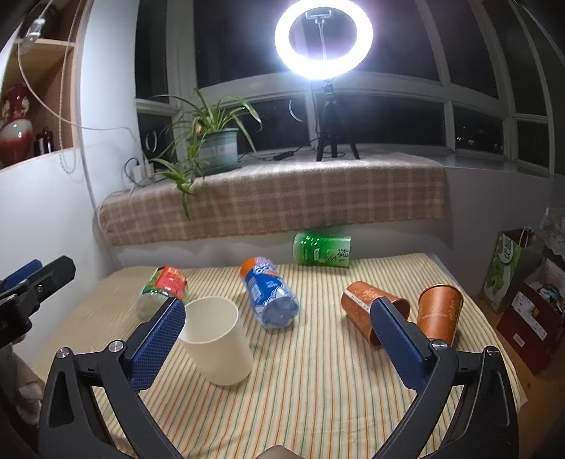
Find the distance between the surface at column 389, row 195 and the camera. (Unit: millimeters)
439

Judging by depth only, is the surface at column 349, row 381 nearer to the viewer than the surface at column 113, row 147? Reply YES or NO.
YES

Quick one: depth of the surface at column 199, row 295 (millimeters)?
398

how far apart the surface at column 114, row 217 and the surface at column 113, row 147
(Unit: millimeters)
278

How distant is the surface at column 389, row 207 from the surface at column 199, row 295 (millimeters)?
439

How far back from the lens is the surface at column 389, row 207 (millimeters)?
448

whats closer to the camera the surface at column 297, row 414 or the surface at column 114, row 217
surface at column 297, row 414

